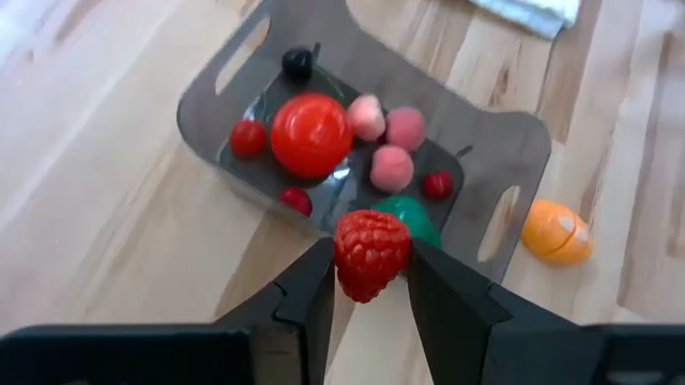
hey which is further back, the red raspberry at pixel (371, 253) or point (606, 163) Point (606, 163).
I need the actual distance from the red raspberry at pixel (371, 253) to point (423, 296), not the on-screen one. About 0.018 metres.
Nearer to camera: point (606, 108), or point (371, 194)? Point (371, 194).
I want to know how far point (36, 35) is from the camera. About 0.237 metres.
Measure the straight-line distance from point (36, 35) to point (245, 75). About 0.140 metres.
